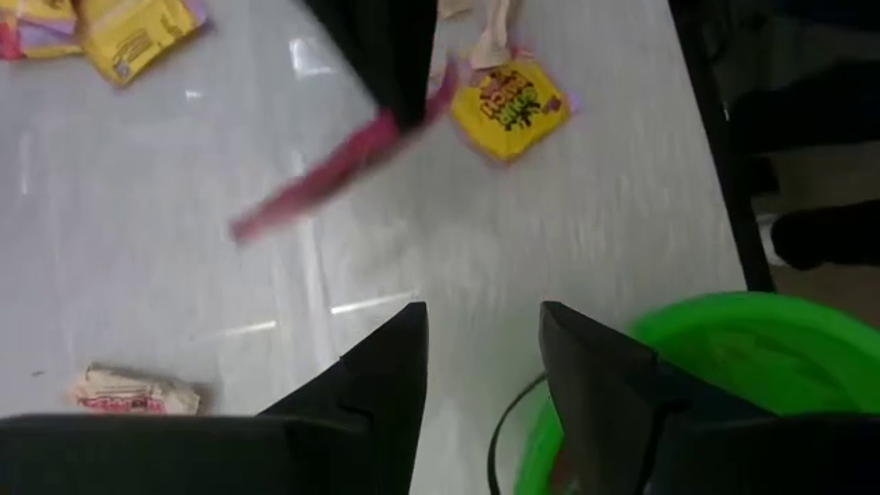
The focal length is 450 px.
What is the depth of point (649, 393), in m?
0.063
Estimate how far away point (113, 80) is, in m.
0.294
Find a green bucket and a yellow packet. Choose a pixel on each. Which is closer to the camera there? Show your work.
Green bucket: pixel (772, 345), depth ≈ 18.4 cm
Yellow packet: pixel (512, 107), depth ≈ 28.7 cm
Compare the depths: 18.4 < 28.7
Closer: green bucket
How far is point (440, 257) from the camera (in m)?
0.289
